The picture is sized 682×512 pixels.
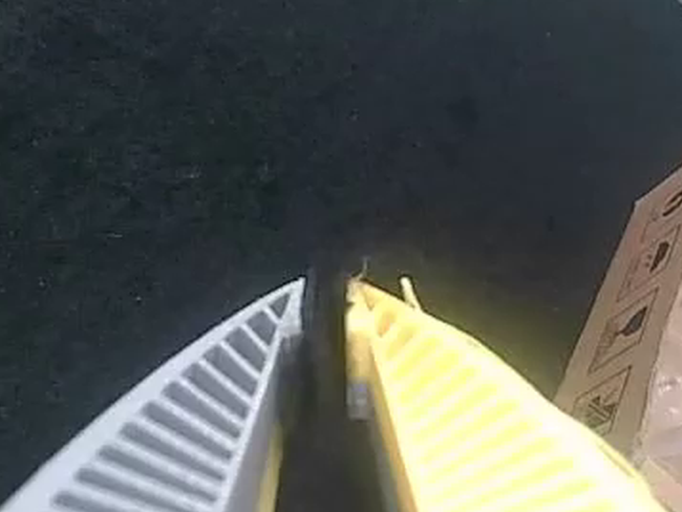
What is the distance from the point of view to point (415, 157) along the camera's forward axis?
276mm

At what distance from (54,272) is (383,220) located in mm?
94

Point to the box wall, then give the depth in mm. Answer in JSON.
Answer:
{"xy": [665, 264], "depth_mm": 252}

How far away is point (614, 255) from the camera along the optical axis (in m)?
0.30

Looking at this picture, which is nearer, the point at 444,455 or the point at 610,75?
the point at 444,455

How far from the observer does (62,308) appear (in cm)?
20.2

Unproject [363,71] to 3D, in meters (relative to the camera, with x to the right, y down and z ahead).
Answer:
(0.007, -0.061, 0.284)

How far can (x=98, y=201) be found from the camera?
0.22 m

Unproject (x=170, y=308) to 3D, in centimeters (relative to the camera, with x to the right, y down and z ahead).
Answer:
(-4.0, 1.2, 21.4)

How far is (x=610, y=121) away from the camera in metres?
0.34

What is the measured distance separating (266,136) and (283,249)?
0.120 feet

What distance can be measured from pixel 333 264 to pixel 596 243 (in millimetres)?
108

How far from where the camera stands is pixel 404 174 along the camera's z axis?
0.886ft

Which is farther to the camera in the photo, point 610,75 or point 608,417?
point 610,75

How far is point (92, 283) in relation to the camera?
208 mm

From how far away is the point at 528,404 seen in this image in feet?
0.35

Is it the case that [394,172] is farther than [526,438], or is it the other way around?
[394,172]
